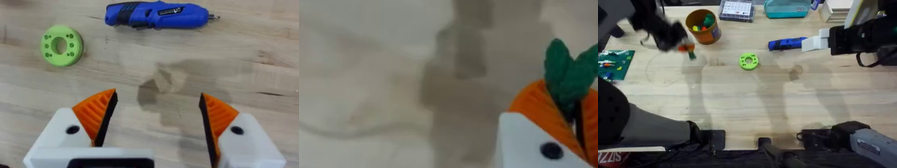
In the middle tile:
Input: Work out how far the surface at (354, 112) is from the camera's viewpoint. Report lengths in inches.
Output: 11.4 in
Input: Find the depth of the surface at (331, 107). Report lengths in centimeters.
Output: 28.5 cm
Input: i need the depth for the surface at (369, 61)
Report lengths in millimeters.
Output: 270 mm
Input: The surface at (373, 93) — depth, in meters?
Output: 0.283 m
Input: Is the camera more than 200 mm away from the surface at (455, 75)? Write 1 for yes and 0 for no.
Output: 1
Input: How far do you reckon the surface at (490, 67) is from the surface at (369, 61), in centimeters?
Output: 11.1 cm
